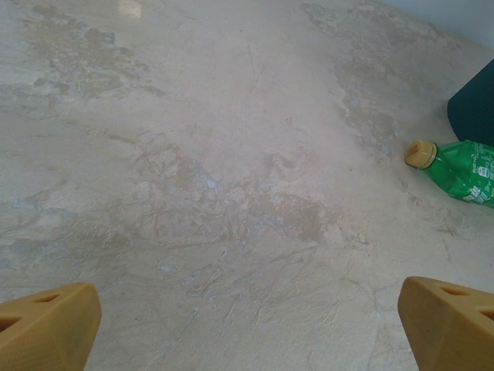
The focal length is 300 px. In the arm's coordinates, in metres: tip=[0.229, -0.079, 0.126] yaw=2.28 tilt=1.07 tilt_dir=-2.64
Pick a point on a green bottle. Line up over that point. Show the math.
Green bottle: pixel (460, 166)
Spot straight below the gripper: (181, 334)
Gap right in the image ≈ 0.285 m
Gap up in the image ≈ 0.176 m
Image right, in the arm's axes = (cos(yaw), sin(yaw)) = (cos(2.28), sin(2.28)) = (-0.651, 0.759)
Image up, in the arm's axes = (-sin(yaw), cos(yaw)) = (-0.759, -0.651)
Move = gap right × image right + gap up × image up = 0.285 × (-0.651, 0.759) + 0.176 × (-0.759, -0.651) = (-0.319, 0.102) m
New position = tip + move = (0.229, -0.079) + (-0.319, 0.102) = (-0.090, 0.023) m
Distance to move = √((-0.319)² + 0.102²) = 0.335 m
Already lined up (within 0.02 m)? 0.335 ≥ 0.02, so no
